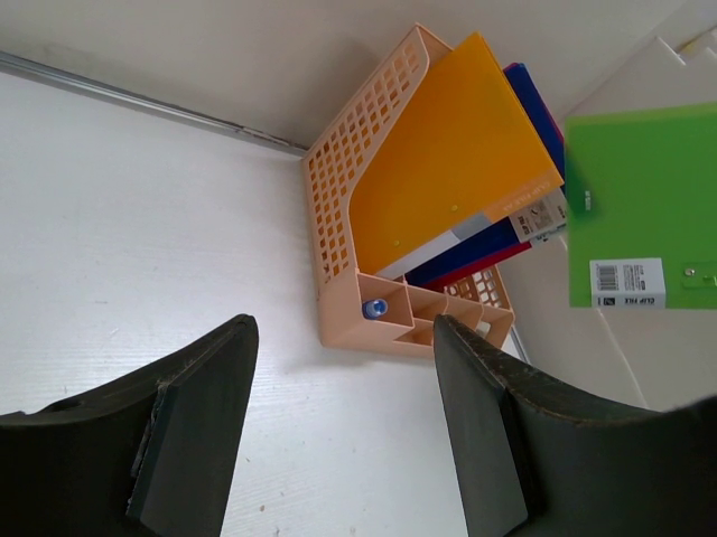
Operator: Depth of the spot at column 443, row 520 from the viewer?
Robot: 54.9 cm from the camera.
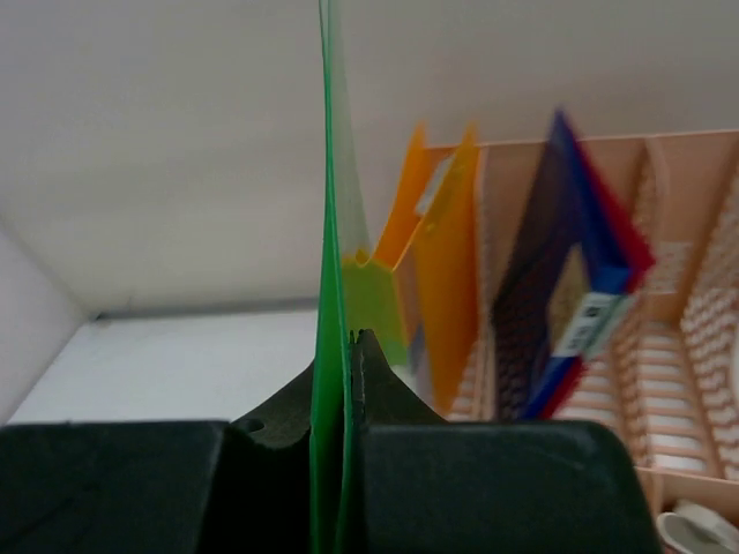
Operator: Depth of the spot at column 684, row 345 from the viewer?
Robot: 55.7 cm from the camera.
